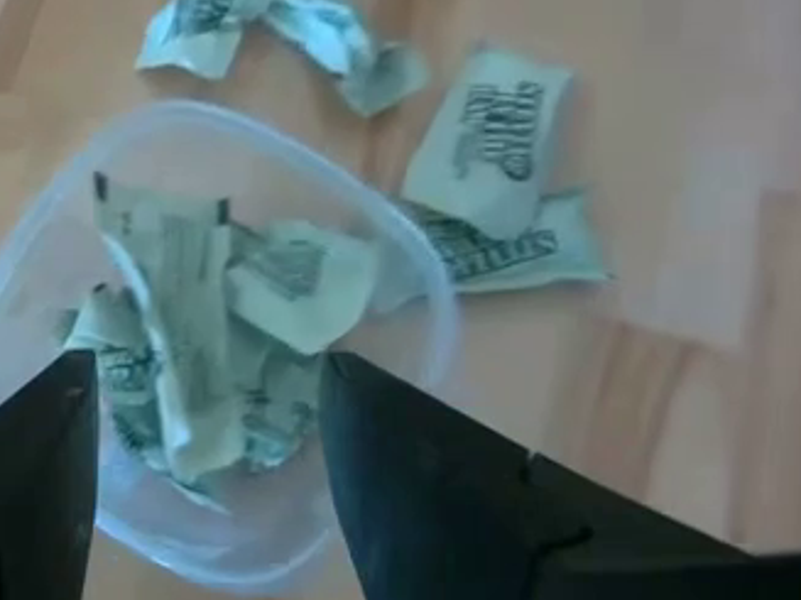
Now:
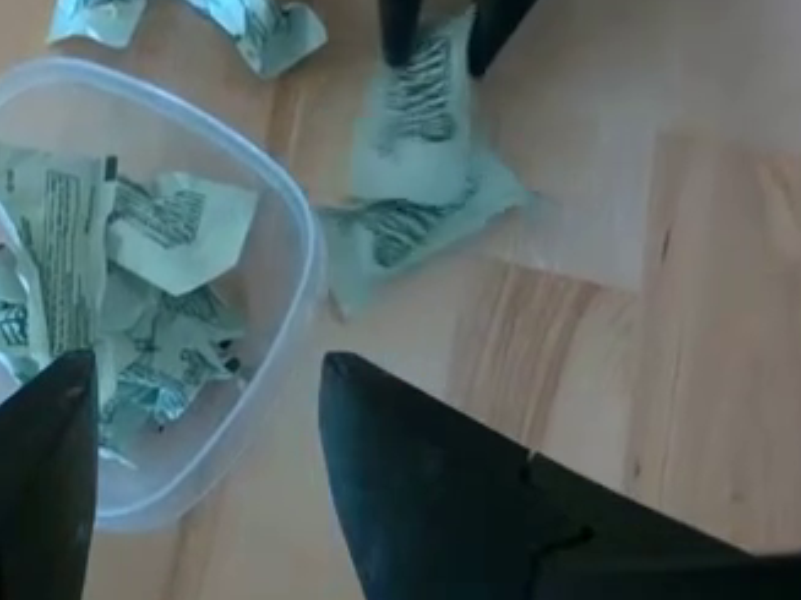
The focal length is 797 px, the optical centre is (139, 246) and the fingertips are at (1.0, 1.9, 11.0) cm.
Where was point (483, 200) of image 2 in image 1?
[574, 247]
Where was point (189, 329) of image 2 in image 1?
[299, 380]
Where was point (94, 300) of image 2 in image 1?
[215, 351]
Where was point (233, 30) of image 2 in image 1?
[332, 67]
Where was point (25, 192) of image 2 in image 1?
[142, 235]
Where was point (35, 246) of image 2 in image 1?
[156, 293]
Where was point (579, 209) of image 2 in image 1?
[677, 266]
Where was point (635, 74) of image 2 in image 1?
[732, 129]
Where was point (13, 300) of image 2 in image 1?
[121, 344]
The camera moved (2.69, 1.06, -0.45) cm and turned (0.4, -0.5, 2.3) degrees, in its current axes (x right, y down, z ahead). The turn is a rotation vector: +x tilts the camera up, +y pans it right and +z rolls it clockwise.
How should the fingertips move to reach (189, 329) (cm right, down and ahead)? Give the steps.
In image 1: (299, 380)
Lens distortion: small
With the camera's turn undone = (299, 380) rotated by (-0.4, 0.5, -2.3) degrees = (312, 379)
Shift in x = 312 - 189 = 123 px
Pixels from centre = 312 - 139 = 173 px
Depth = (focal length * move right - pixels from centre * move ahead) / shift = (797 * 2.69 - 173 * (-0.45)) / 123 = (2143.93 - (-77.85)) / 123 = 2221.78 / 123 = 18.1 cm
Right of the camera = (x - centre x) * depth / focal length = (189 - 139) * 18.1 / 797 = 1.1 cm
Down from the camera = (y - centre y) * depth / focal length = (329 - 246) * 18.1 / 797 = 1.9 cm
From the fingertips = (right, down, depth) - fingertips = (1.1, 1.9, 18.1) - (1.0, 1.9, 11.0) = (0.1, 0.0, 7.1) cm
Would the fingertips close on that exact spot? no
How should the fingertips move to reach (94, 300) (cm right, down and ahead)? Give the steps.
In image 1: (215, 351)
Lens distortion: small
With the camera's turn undone = (215, 351) rotated by (-0.4, 0.5, -2.3) degrees = (226, 353)
Shift in x = 226 - 94 = 132 px
Pixels from centre = 226 - 139 = 87 px
Depth = (focal length * move right - pixels from centre * move ahead) / shift = (797 * 2.69 - 87 * (-0.45)) / 132 = (2143.93 - (-39.15)) / 132 = 2183.08 / 132 = 16.5 cm
Right of the camera = (x - centre x) * depth / focal length = (94 - 139) * 16.5 / 797 = -0.9 cm
Down from the camera = (y - centre y) * depth / focal length = (300 - 246) * 16.5 / 797 = 1.1 cm
From the fingertips = (right, down, depth) - fingertips = (-0.9, 1.1, 16.5) - (1.0, 1.9, 11.0) = (-1.9, -0.8, 5.5) cm
Would the fingertips close on that exact spot? no
